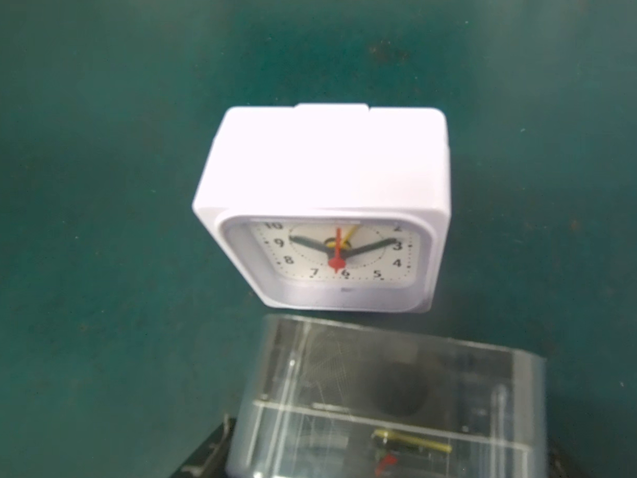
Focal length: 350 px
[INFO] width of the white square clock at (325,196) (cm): 6.2
